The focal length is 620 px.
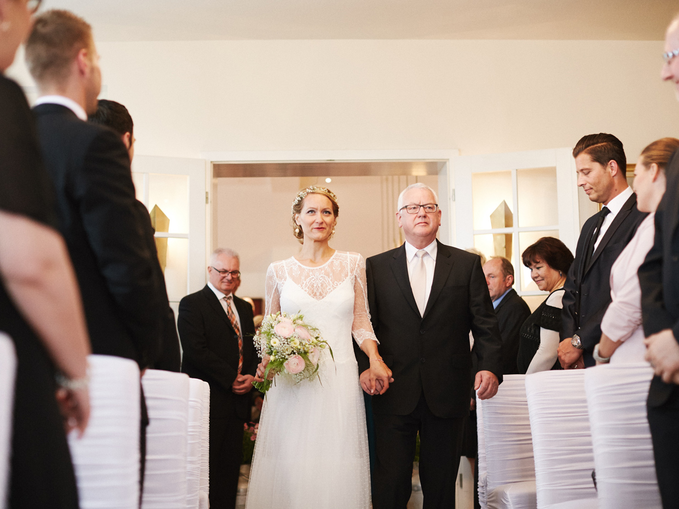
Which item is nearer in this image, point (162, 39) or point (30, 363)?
point (30, 363)

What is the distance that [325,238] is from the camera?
365cm

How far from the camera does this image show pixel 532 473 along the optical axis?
9.80 feet

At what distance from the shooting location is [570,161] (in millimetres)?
5230

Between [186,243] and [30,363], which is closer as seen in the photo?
[30,363]

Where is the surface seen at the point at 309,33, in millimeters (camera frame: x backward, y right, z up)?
(-5571, -266, 1971)

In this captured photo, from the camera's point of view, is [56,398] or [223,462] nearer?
[56,398]

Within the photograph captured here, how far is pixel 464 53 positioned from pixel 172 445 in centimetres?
486

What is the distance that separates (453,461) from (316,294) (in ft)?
3.73

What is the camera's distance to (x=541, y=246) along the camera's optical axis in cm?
430

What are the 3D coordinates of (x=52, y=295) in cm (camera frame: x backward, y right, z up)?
(-103, -47, -7)

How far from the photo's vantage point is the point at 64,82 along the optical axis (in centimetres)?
160

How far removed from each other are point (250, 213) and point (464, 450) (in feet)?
23.8

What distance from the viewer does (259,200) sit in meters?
11.3

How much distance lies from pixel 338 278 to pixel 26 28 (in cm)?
247

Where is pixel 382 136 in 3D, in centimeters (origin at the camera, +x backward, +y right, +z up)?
(-564, 39, 106)

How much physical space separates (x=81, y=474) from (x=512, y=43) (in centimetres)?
548

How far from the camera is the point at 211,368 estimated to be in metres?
4.26

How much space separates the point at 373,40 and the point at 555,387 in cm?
417

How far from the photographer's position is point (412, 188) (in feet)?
11.4

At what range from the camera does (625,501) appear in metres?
1.79

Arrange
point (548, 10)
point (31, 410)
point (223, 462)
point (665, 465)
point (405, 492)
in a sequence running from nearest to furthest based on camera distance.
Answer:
point (31, 410)
point (665, 465)
point (405, 492)
point (223, 462)
point (548, 10)

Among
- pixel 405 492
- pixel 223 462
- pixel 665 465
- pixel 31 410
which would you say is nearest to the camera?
pixel 31 410
